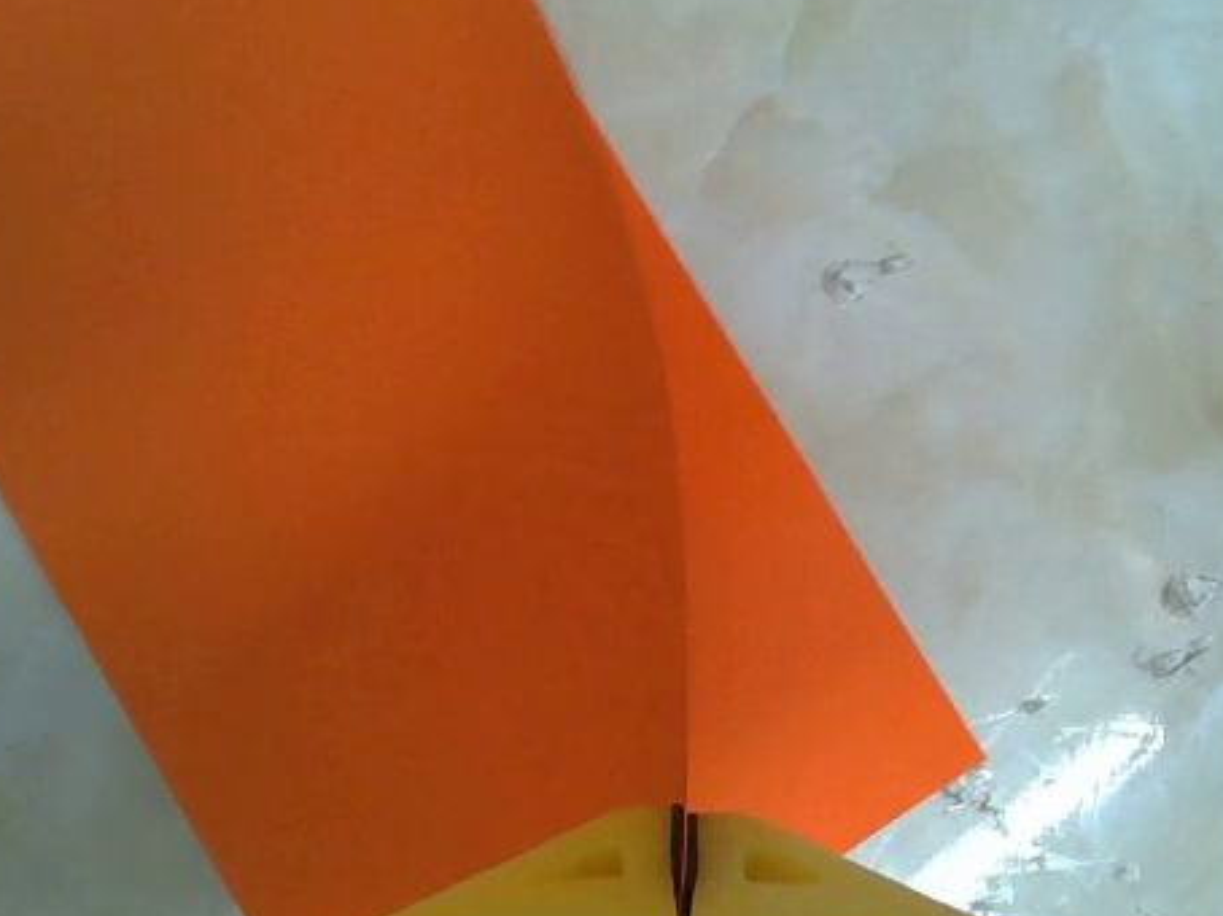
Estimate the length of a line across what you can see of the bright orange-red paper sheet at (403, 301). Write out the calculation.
Physical size ≈ 9.8 cm
Endpoints: (22, 524), (619, 175)
Size in pixels = √((619 - 22)² + (524 - 175)²) = 692 px
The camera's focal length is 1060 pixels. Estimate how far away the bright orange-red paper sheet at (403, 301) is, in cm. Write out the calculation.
Distance from the camera = focal length · physical size / size in pixels = 1060 · 9.8 / 692 = 15.0 cm
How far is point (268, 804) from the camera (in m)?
0.146
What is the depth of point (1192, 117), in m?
0.171
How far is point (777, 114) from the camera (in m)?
0.163
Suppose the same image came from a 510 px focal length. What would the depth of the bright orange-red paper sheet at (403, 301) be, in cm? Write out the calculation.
Distance from the camera = focal length · physical size / size in pixels = 510 · 9.8 / 692 = 7.2 cm
